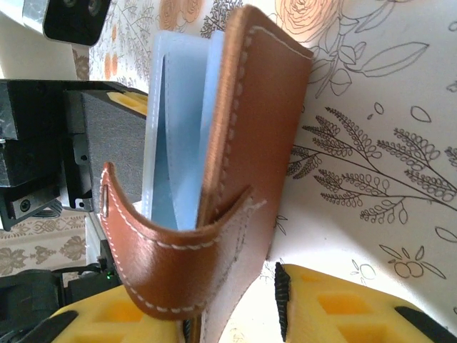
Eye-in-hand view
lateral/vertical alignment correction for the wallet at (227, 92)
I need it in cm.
Needs 0.2 centimetres to the left and 6.1 centimetres up to point at the wallet at (227, 92).
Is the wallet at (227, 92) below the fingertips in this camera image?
No.
